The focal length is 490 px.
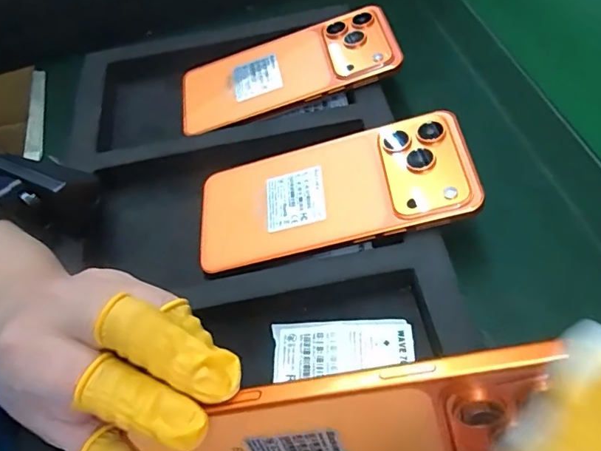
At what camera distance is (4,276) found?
245mm

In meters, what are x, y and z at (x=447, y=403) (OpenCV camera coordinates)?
(0.048, 0.058, 0.159)

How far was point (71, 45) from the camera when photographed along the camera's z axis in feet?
1.498

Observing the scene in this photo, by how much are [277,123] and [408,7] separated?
202 millimetres

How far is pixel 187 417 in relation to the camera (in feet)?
0.534

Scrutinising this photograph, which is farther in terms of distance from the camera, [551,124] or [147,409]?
[551,124]

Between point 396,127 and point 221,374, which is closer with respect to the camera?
point 221,374

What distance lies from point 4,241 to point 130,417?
14.6 centimetres

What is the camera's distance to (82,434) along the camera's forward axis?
0.653 feet

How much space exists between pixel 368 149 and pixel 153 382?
187 millimetres

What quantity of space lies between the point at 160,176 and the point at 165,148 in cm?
1.9

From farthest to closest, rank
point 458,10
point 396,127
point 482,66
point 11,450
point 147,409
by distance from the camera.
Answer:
point 458,10 > point 482,66 > point 396,127 > point 11,450 > point 147,409

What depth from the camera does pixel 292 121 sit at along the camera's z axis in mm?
336

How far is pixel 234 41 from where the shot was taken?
0.397 m

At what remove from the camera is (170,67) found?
405 mm

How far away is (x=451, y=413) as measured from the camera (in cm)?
16.3

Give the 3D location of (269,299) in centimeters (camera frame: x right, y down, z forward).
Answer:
(-1.6, 4.0, 27.1)

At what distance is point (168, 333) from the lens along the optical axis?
0.167m

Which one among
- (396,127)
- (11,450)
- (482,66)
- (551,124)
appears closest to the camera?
(11,450)

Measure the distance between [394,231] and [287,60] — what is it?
0.176 meters

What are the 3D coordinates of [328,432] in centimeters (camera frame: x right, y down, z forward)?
(1.0, 7.4, 17.6)

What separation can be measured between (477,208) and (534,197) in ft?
0.270

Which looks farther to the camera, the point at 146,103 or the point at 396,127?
the point at 146,103
